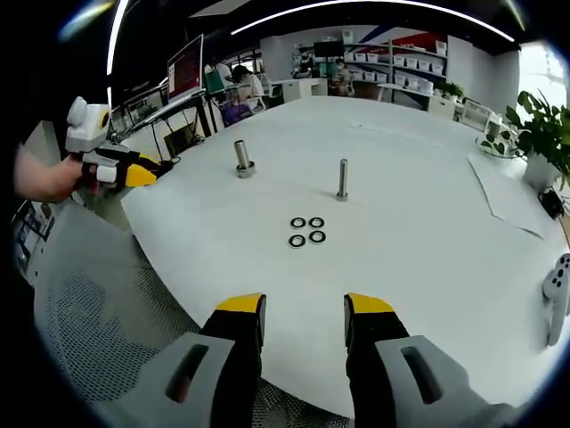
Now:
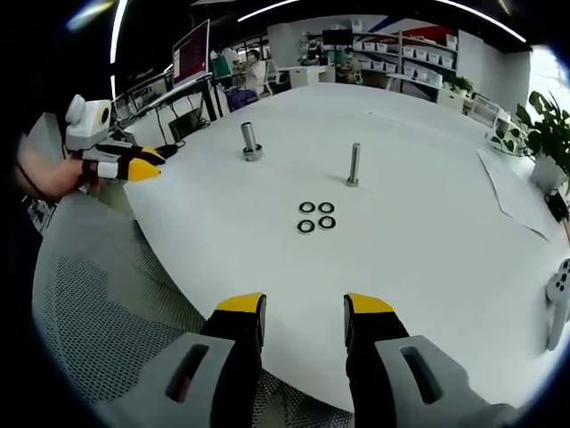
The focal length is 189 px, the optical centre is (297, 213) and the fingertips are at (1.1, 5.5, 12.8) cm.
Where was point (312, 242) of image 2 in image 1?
[303, 256]
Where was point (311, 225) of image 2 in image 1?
[301, 240]
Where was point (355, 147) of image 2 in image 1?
[343, 163]
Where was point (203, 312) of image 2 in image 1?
[199, 322]
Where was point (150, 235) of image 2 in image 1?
[146, 246]
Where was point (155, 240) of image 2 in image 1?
[151, 249]
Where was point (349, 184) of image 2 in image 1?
[339, 198]
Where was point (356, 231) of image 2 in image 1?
[347, 243]
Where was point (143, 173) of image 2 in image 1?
[141, 179]
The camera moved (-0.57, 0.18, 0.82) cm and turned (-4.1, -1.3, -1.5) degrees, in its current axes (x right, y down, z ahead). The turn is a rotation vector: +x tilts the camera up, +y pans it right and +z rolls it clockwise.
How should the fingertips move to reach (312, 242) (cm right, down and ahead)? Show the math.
In image 1: (303, 256)
Lens distortion: small
Without the rotation = (303, 256) rotated by (4.1, 1.3, 1.5) degrees = (306, 242)
Shift in x = 306 - 312 = -6 px, too small to triangulate
Depth by eye: about 19.5 cm
Right of the camera = (x - centre x) * depth / focal length = (312 - 297) * 19.5 / 189 = 1.5 cm
Down from the camera = (y - centre y) * depth / focal length = (242 - 213) * 19.5 / 189 = 3.0 cm
From the fingertips = (right, down, depth) - fingertips = (1.5, 3.0, 19.5) - (1.1, 5.5, 12.8) = (0.4, -2.5, 6.7) cm
Would the fingertips close on that exact spot? no
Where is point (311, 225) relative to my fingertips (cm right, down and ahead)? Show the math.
In image 1: (301, 240)
Lens distortion: small
Without the rotation = (301, 240) rotated by (4.1, 1.3, 1.5) degrees = (305, 226)
Shift in x = 305 - 311 = -6 px, too small to triangulate
Depth by eye: about 20.8 cm
Right of the camera = (x - centre x) * depth / focal length = (311 - 297) * 20.8 / 189 = 1.5 cm
Down from the camera = (y - centre y) * depth / focal length = (225 - 213) * 20.8 / 189 = 1.3 cm
From the fingertips = (right, down, depth) - fingertips = (1.5, 1.3, 20.8) - (1.1, 5.5, 12.8) = (0.4, -4.2, 8.0) cm
Would the fingertips close on that exact spot? no
